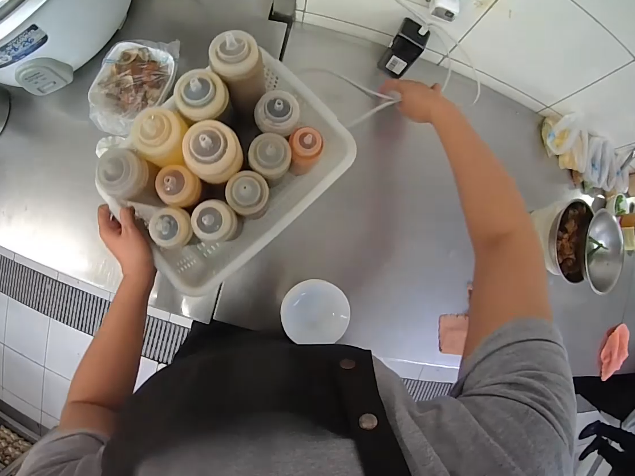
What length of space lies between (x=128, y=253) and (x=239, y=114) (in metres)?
0.254

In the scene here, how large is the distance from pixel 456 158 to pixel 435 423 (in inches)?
13.51

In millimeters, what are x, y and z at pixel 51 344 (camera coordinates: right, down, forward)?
(-1311, 593, 1355)

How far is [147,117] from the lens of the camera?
14.01 inches

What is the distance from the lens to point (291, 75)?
495mm

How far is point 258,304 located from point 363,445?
1.386ft

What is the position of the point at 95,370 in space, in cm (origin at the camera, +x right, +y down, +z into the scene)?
(-27.9, 18.4, 37.1)

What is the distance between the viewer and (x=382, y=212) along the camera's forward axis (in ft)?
2.823

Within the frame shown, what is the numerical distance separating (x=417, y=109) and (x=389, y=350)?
40.5cm

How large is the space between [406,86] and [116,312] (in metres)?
0.565

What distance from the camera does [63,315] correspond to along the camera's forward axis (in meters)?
1.371

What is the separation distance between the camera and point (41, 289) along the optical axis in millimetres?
1332

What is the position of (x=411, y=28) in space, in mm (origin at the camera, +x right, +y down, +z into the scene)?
(179, -342, 504)

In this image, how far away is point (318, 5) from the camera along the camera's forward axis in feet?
1.809

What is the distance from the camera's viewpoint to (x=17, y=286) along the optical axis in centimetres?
131.2

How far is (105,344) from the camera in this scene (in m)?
0.386

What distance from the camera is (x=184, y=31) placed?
0.720 metres
